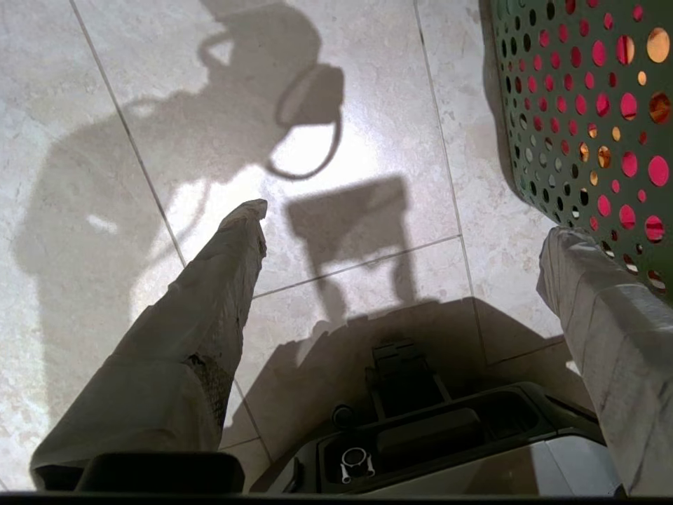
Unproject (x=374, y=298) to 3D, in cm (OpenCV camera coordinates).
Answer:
(5.4, 6.4, 64.7)

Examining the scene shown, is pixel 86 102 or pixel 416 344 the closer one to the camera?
pixel 86 102

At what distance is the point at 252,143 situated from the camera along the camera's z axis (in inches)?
22.57

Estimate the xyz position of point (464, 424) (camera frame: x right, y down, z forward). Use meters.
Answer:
(0.120, 0.162, 0.422)

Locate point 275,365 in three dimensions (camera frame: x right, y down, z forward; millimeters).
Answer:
(-88, 160, 657)

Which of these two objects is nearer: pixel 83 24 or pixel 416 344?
pixel 83 24

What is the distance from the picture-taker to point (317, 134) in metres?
0.58

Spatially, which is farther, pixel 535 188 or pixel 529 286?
pixel 529 286

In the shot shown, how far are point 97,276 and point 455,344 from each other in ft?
1.66

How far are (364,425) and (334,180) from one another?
30.3 cm

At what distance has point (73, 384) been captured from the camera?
0.63m

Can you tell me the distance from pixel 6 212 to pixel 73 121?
13.9cm

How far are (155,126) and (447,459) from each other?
0.49 metres

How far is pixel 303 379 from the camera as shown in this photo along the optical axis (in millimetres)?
667

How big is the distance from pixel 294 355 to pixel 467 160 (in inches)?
14.32

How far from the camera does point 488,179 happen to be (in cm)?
61.9

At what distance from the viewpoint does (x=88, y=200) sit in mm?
570

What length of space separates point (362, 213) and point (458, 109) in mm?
185

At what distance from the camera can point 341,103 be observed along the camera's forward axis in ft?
1.88

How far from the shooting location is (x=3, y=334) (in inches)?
23.68

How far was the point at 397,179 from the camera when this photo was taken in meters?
0.61
